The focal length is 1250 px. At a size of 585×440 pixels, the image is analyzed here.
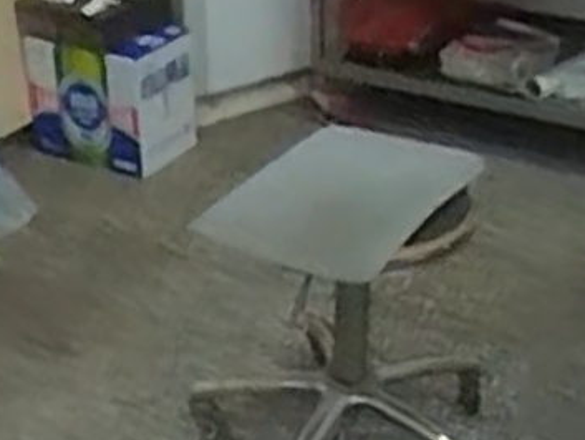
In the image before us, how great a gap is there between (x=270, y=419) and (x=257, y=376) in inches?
2.71

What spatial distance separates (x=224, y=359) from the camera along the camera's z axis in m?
1.95

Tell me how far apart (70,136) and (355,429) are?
1.13m

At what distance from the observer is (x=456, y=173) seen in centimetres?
181.3

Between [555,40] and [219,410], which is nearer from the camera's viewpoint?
[219,410]

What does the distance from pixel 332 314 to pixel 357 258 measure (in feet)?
1.56

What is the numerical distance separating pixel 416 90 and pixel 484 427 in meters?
1.15

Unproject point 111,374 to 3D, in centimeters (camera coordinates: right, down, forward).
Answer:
(-29.1, 24.8, 200.8)

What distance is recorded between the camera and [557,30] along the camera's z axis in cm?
276.7

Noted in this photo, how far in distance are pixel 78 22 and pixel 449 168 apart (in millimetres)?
1184

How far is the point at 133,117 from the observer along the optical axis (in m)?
2.63

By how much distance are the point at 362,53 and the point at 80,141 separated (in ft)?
2.27

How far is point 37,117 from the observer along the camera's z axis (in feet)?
8.91

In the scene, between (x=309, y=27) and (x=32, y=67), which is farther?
(x=309, y=27)

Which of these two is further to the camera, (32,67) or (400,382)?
(32,67)

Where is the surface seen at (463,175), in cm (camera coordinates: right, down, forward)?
(24.9, -6.5, 181.4)

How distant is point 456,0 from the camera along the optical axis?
2753 millimetres

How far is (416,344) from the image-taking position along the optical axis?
2.14 m

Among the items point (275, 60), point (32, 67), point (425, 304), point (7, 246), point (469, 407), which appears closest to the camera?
point (469, 407)

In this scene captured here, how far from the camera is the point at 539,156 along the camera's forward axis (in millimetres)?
2670

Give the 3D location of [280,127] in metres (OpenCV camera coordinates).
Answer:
(-0.027, -0.218, 2.942)

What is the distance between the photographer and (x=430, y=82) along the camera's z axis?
278.0cm

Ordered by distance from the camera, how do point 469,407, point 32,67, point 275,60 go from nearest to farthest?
1. point 469,407
2. point 32,67
3. point 275,60
